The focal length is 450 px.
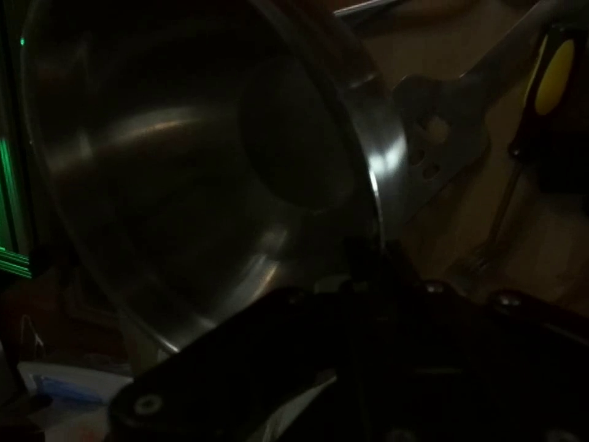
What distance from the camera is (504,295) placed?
0.123 metres

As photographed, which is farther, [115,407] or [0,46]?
[0,46]

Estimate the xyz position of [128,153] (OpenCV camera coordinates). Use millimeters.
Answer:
(-92, -37, 249)

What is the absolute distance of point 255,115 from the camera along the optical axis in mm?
242

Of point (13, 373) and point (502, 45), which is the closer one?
point (502, 45)

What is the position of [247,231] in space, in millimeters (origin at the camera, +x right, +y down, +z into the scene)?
(-28, 6, 267)

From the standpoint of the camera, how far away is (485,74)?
0.342 meters

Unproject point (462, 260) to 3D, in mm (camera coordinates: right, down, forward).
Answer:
(153, 36, 411)

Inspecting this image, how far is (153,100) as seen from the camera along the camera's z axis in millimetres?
236

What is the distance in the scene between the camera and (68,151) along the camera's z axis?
234 millimetres

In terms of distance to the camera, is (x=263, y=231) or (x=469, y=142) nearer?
(x=263, y=231)

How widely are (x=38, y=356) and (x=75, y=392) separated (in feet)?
1.190

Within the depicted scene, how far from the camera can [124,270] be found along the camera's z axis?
0.256 meters

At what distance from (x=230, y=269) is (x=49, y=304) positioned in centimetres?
215.5

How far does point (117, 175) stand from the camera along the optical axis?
252mm

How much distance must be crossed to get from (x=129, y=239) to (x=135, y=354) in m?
0.388

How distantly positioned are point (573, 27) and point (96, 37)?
29.6 centimetres

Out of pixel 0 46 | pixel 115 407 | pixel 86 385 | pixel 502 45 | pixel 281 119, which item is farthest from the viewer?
pixel 86 385

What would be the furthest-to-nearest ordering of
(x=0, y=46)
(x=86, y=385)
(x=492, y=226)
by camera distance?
(x=86, y=385) > (x=0, y=46) > (x=492, y=226)

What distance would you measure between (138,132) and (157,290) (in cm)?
9.0

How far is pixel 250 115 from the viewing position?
0.799 feet

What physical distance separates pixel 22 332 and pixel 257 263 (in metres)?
2.428

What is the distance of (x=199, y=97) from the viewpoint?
0.783 feet
